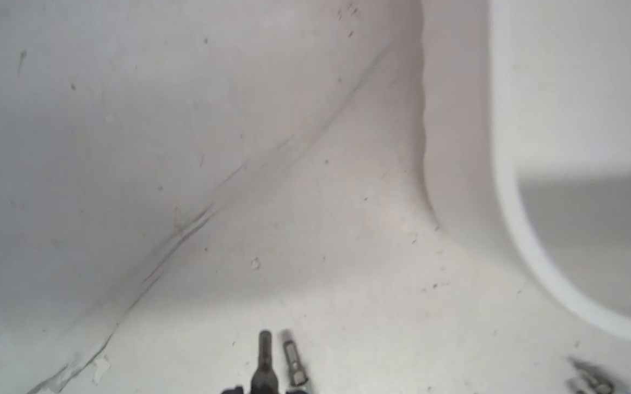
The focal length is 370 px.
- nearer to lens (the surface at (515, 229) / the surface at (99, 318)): The surface at (515, 229)
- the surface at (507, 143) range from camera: 4.0 in
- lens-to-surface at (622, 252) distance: 7.2 in
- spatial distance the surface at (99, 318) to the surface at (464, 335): 6.3 in
